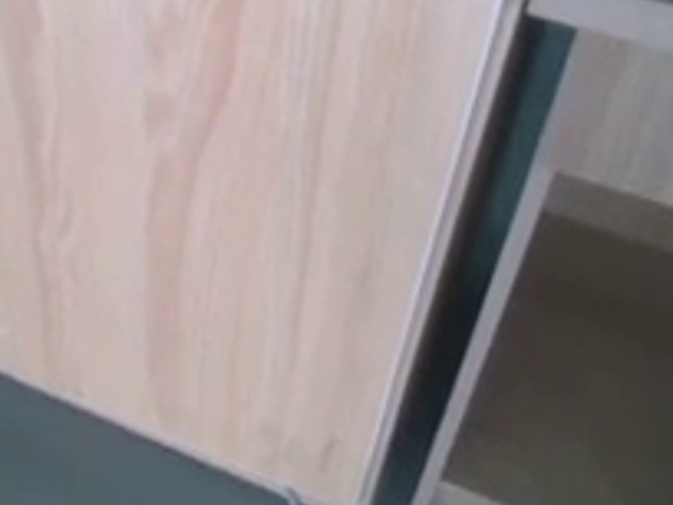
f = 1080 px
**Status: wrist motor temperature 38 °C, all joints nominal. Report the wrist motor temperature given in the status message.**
38 °C

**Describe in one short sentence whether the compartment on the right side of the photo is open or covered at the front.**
The compartment on the right is open at the front.

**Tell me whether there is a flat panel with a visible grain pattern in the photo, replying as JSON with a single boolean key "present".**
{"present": true}

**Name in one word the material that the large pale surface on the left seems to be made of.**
Wood

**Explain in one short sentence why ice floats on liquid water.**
Ice floats because it is less dense than liquid water.

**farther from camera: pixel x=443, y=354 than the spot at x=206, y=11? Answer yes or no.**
Yes.

